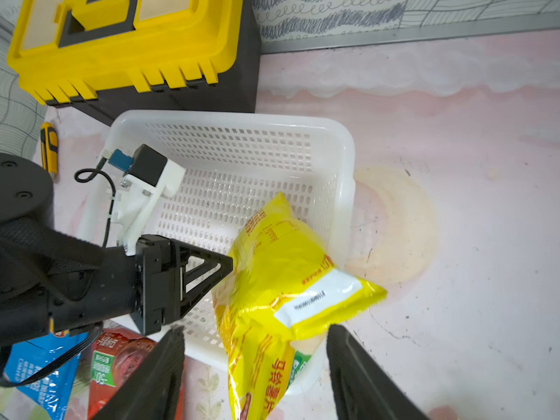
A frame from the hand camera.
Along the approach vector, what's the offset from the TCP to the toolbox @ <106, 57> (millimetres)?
To be level with the toolbox @ <106, 57>, the gripper must still advance 275 millimetres.
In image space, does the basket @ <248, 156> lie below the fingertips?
No.
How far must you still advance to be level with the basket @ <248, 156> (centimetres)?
Measured along the approach axis, the fingertips are short of the basket @ <248, 156> by 28.1 centimetres.
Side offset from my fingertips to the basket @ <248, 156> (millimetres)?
The left/right gap between the gripper fingers and the basket @ <248, 156> measures 10 millimetres to the left.
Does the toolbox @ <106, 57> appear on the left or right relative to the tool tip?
From the hand's current position, the toolbox @ <106, 57> is to the left.
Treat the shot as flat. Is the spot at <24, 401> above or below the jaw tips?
The spot at <24, 401> appears below the jaw tips in the shot.
